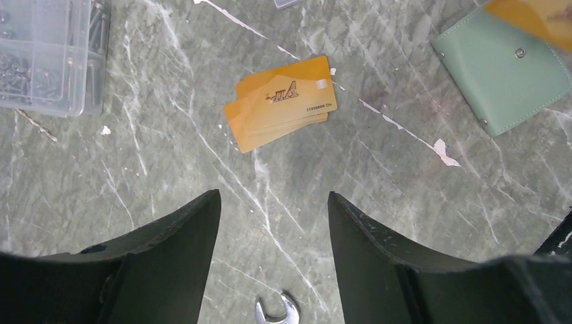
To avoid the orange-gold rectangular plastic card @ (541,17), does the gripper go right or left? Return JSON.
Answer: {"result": "left"}
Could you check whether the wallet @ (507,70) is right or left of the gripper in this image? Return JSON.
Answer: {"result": "right"}
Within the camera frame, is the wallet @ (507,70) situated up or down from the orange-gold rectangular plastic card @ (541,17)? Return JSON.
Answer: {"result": "down"}
